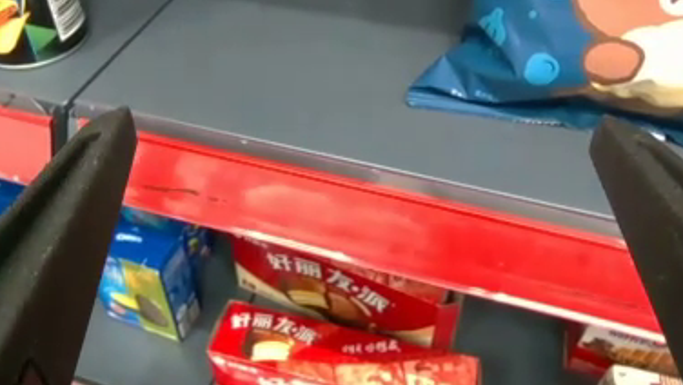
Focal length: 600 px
Input: Is pixel (335, 69) less than 0.2 meters from the camera? Yes or no?
Output: No
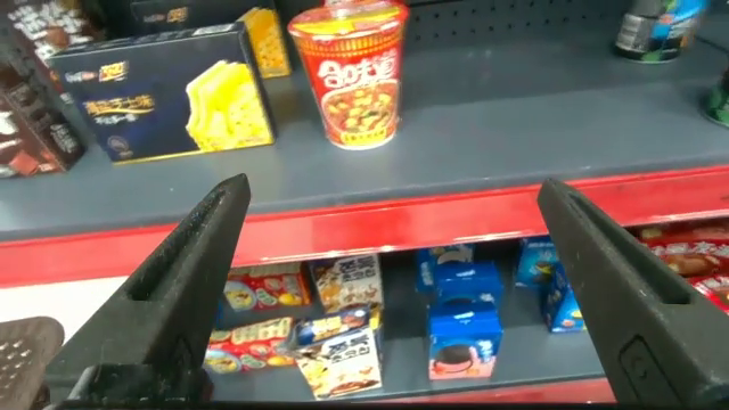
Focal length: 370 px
Input: Is pixel (394, 314) less than 0.48 meters from the camera? Yes or no?
Output: No
